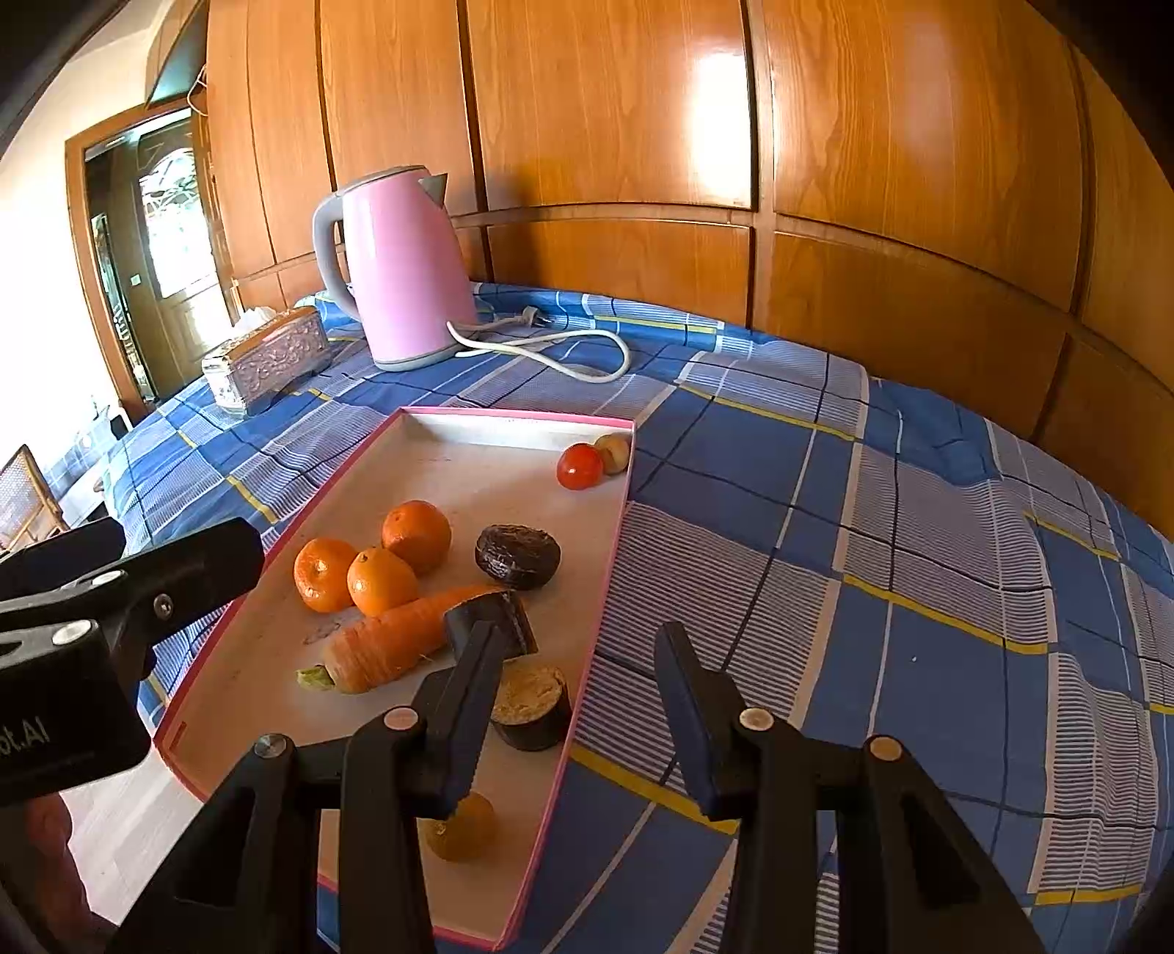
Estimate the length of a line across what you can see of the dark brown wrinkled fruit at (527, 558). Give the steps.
Physical size ~ 4.3 cm
Edges: (475, 546), (557, 566)
Apparent size = sqrt((557 - 475)**2 + (566 - 546)**2) = 84 px
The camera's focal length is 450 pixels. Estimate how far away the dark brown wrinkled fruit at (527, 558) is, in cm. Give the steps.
Distance from the camera = focal length * physical size / apparent size = 450 * 4.3 / 84 = 23.0 cm
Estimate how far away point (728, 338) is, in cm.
47.7
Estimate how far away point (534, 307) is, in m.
0.577
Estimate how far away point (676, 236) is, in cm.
44.5
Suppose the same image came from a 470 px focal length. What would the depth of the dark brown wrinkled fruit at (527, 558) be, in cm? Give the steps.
Distance from the camera = focal length * physical size / apparent size = 470 * 4.3 / 84 = 24.1 cm
